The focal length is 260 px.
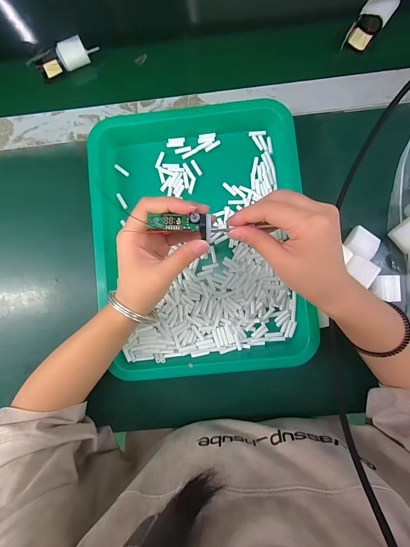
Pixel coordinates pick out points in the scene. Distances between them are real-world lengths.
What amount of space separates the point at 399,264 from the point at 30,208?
1.654 ft

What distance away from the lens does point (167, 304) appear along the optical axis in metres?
0.334

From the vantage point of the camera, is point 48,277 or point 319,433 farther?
point 48,277

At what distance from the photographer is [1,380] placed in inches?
13.45

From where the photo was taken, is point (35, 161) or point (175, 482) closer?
point (175, 482)

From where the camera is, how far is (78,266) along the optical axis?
0.350 metres

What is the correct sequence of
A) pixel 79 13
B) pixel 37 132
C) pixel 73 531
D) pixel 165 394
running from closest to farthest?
pixel 73 531, pixel 165 394, pixel 37 132, pixel 79 13

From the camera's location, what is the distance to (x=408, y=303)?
0.332m

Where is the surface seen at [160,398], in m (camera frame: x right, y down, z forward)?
(-0.058, 0.162, 0.337)

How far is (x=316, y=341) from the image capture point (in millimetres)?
310

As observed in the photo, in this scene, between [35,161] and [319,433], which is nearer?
[319,433]

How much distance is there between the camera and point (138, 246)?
0.732ft

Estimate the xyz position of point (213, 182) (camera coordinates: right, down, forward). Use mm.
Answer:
(12, -123, 350)

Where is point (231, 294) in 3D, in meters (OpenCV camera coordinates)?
(0.033, 0.027, 0.332)

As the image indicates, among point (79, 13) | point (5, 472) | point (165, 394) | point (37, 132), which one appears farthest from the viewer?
point (79, 13)

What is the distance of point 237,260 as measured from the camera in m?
0.338

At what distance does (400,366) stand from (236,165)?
305mm

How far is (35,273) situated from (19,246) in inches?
1.85

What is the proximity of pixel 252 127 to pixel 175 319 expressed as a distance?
0.899 ft

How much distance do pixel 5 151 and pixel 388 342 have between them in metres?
0.527

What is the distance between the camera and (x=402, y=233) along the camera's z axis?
0.328 meters

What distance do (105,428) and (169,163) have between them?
35.3 cm

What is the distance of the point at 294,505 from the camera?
205 mm
